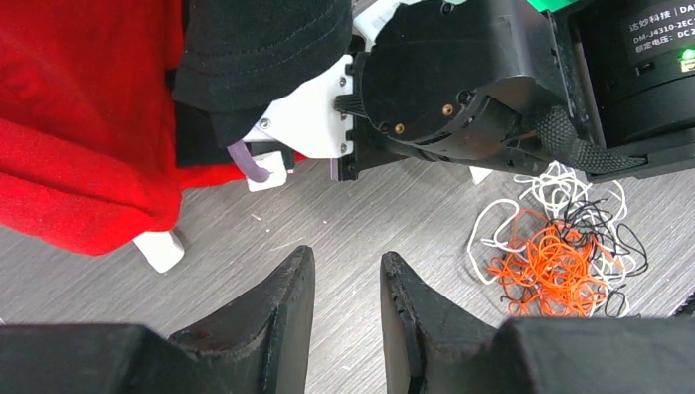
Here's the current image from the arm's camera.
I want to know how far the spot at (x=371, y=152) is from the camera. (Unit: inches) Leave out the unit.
11.2
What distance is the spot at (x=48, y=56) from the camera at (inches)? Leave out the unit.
8.5
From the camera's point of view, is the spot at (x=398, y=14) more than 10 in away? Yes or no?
no
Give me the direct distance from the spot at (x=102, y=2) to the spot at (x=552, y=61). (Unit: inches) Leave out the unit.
10.0
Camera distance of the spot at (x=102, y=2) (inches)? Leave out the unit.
10.3
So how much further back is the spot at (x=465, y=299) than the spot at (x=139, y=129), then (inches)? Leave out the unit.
3.7
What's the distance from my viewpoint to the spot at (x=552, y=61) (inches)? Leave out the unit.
6.9
